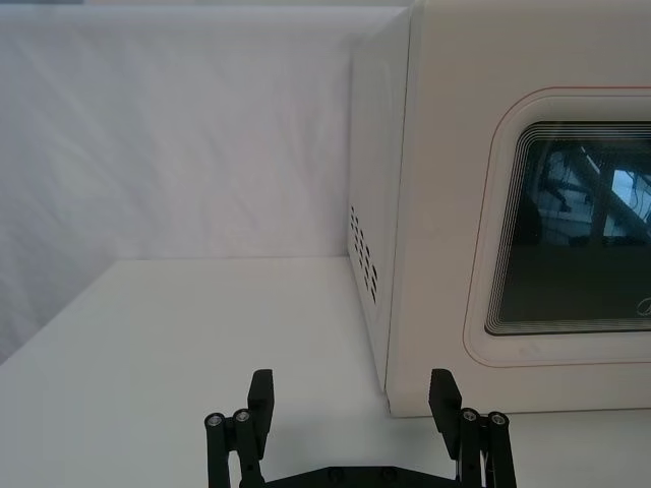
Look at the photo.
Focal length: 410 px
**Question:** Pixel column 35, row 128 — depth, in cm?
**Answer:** Approximately 45.1 centimeters.

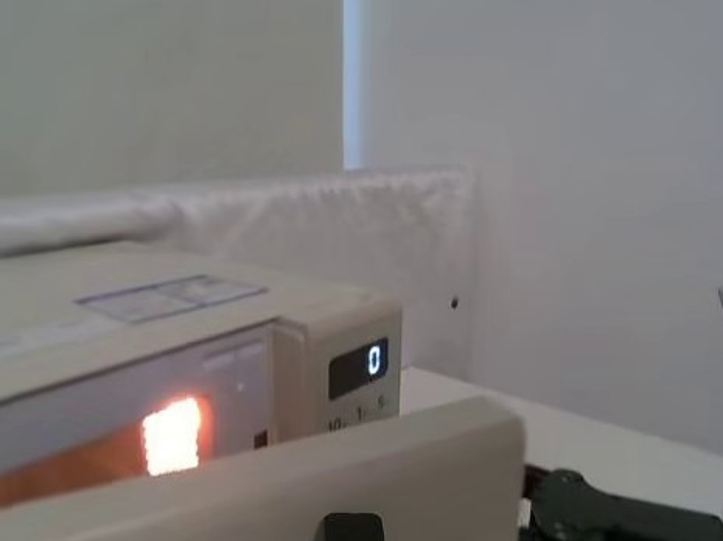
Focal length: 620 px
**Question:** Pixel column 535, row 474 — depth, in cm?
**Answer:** Approximately 38.1 centimeters.

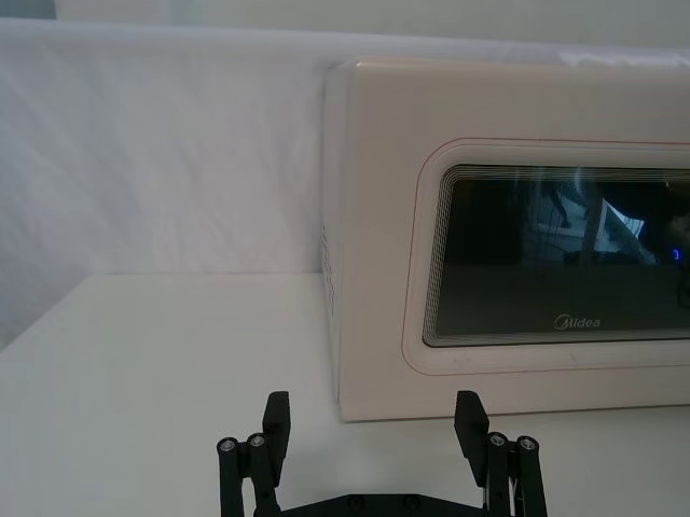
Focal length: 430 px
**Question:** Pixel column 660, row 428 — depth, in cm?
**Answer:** Approximately 31.2 centimeters.

